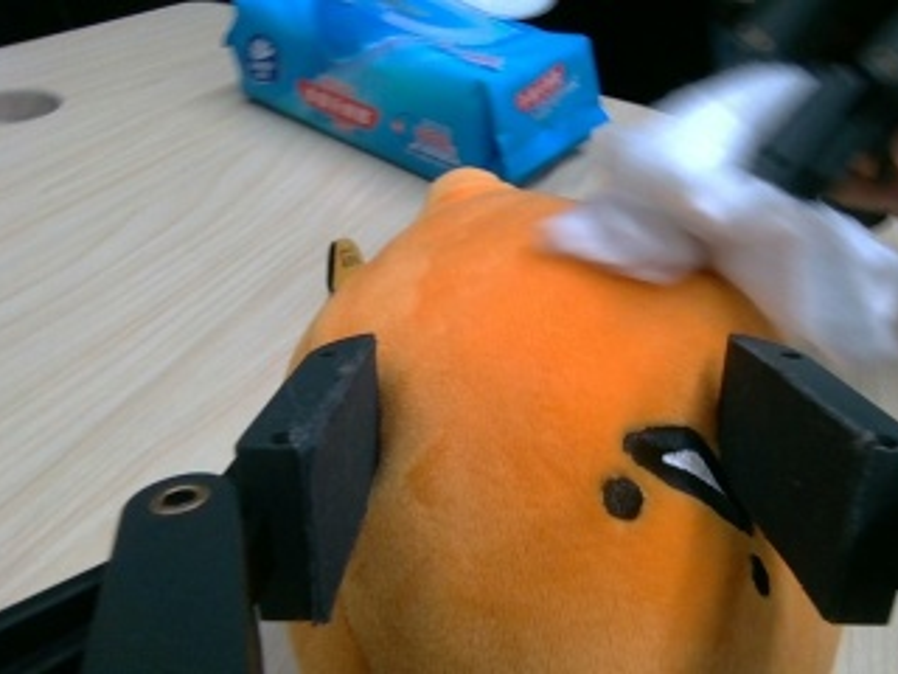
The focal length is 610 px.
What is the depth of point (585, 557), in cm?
8.3
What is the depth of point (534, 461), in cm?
8.6
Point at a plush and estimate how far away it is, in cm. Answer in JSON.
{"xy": [565, 554], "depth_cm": 8.3}
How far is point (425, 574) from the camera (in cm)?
8.4
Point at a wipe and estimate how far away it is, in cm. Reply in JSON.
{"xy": [680, 214], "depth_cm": 11.2}
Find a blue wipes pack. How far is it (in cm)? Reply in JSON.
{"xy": [436, 82], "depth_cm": 30.1}
